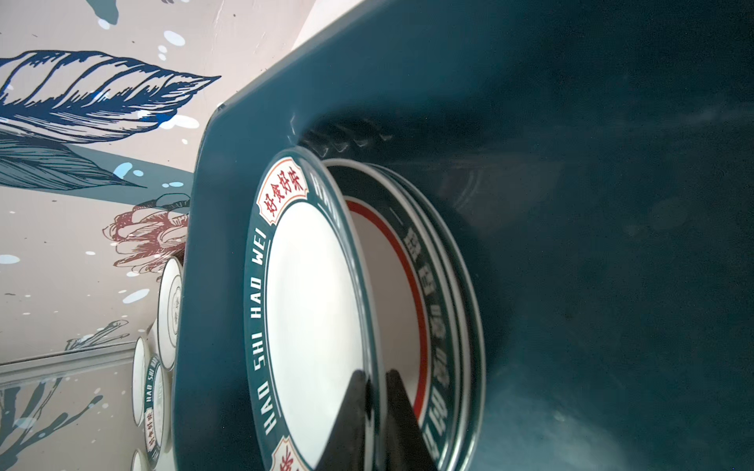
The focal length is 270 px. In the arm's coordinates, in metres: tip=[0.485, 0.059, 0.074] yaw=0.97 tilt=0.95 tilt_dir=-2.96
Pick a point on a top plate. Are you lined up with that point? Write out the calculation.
Top plate: pixel (310, 285)
Spot straight below the gripper: (417, 363)
Offset right in the image ≈ -0.071 m
Offset up in the image ≈ 0.030 m
Image right, in the arm's axes = (cos(yaw), sin(yaw)) = (cos(0.97), sin(0.97)) = (0.565, 0.825)
Image up, in the arm's axes = (-sin(yaw), cos(yaw)) = (-0.825, 0.565)
Move = offset right × image right + offset up × image up = -0.071 × (0.565, 0.825) + 0.030 × (-0.825, 0.565) = (-0.065, -0.042) m
Goal = tip + move = (0.485, 0.059) + (-0.065, -0.042) = (0.420, 0.017) m
Length of the move = √((-0.065)² + (-0.042)²) = 0.077 m
Lined up (within 0.02 m)? 0.077 ≥ 0.02, so no
